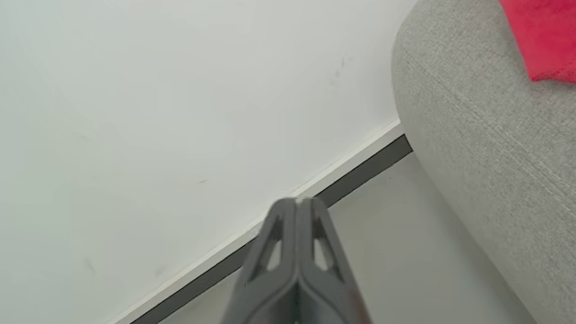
Operator: Camera-to-pixel x=398, y=209 range (cm)?
Robot: approx. 73.4cm
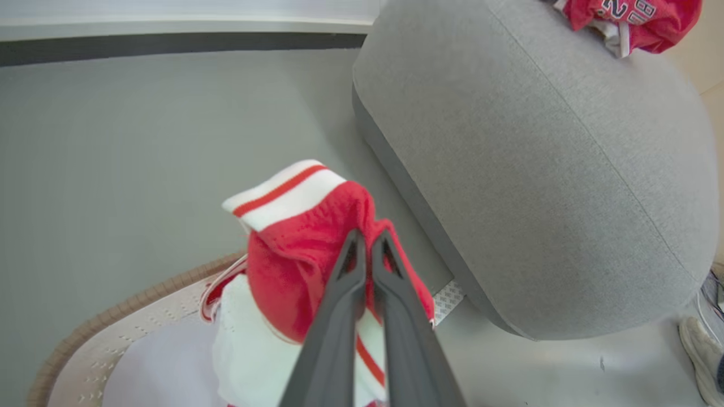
Operator: Camera-to-grey upholstered seat at pixel x=538, y=170 range (cm)?
Robot: approx. 31.5cm
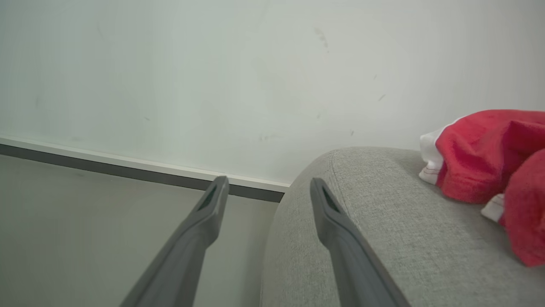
Operator: Camera-to-dark baseboard at pixel x=127, y=171 range (cm)?
Robot: approx. 57.9cm
